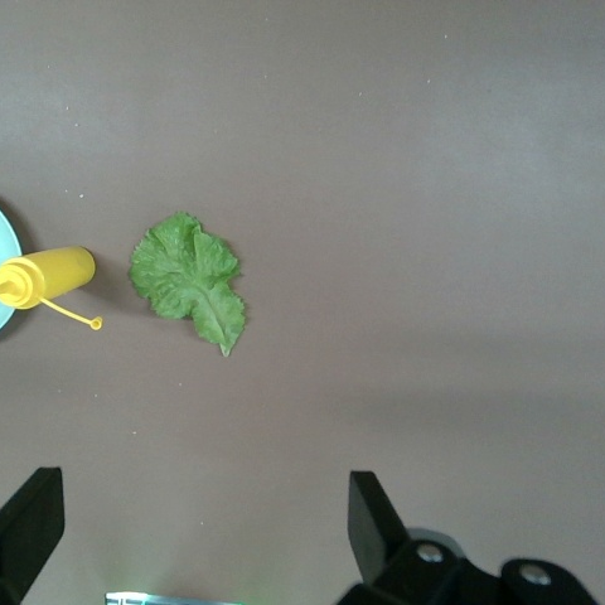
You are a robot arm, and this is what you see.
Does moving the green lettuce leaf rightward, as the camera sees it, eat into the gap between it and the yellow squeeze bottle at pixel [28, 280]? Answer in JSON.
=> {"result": "no"}
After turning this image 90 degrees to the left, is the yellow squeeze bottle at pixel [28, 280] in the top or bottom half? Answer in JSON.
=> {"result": "bottom"}
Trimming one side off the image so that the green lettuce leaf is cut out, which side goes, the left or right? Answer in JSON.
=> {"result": "left"}
